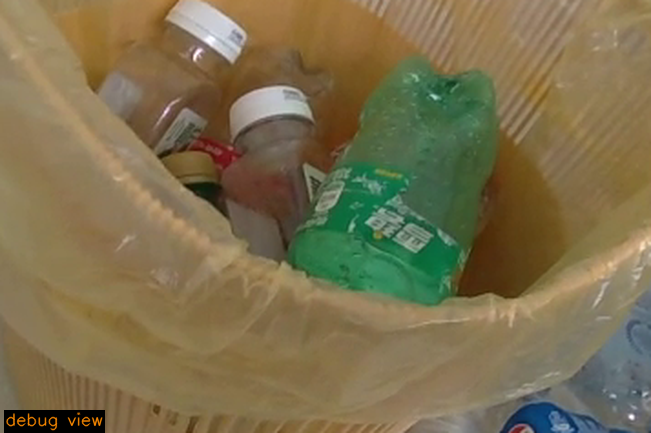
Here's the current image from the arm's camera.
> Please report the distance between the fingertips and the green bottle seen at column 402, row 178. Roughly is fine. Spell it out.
One hundred seventy millimetres.
